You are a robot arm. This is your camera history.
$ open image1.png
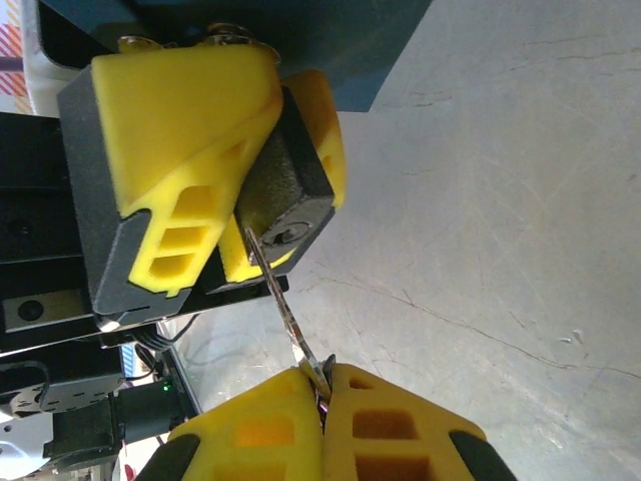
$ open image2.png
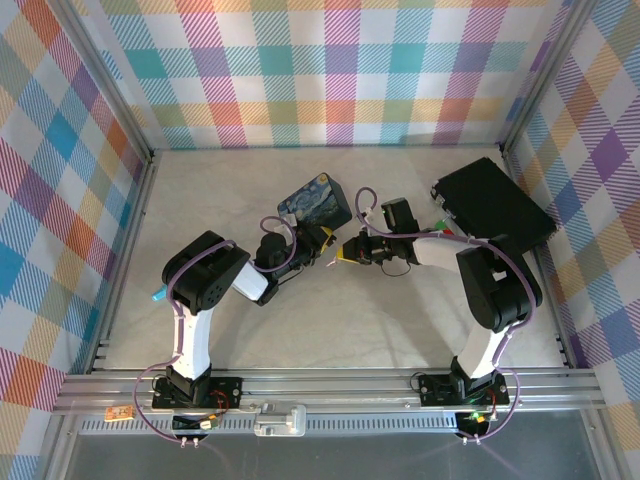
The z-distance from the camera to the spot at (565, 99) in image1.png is 11.1 centimeters.
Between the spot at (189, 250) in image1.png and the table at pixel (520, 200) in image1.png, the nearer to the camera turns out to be the spot at (189, 250) in image1.png.
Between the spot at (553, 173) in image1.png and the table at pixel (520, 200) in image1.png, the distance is 1.2 centimeters.
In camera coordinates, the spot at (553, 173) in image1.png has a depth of 11.5 centimeters.
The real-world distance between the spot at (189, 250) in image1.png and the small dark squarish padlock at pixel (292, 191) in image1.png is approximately 2.8 centimeters.
